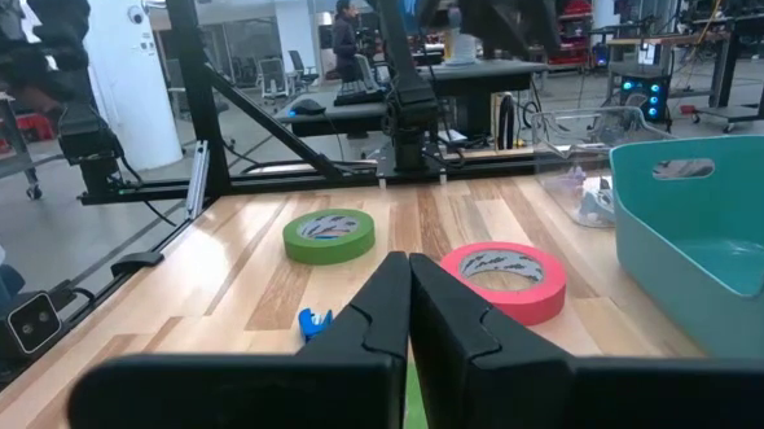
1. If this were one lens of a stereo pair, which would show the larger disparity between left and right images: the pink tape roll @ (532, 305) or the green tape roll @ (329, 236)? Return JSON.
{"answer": "the pink tape roll"}
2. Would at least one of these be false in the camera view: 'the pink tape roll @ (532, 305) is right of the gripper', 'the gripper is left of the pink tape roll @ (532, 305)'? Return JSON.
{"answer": "no"}
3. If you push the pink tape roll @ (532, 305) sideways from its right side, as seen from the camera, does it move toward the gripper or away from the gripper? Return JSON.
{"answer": "toward the gripper"}
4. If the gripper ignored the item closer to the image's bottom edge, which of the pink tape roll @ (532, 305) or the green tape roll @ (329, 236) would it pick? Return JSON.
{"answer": "the green tape roll"}
